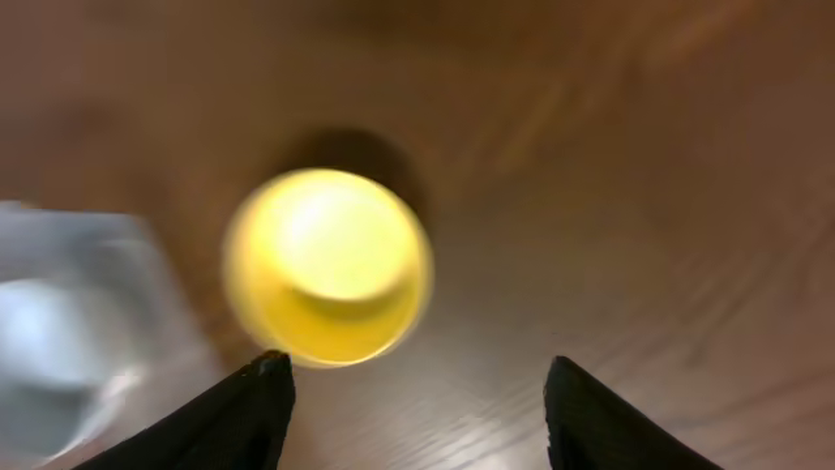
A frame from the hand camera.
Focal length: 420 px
- i wonder if the yellow bowl at column 330, row 265 is wider than 4 inches
= Yes.
- How far from the container at column 59, row 332 is the yellow bowl at column 330, row 265, in inches? Just the number.
= 8.4
- The container at column 59, row 332 is how far from the camera, in inches? Just the number.
= 12.2
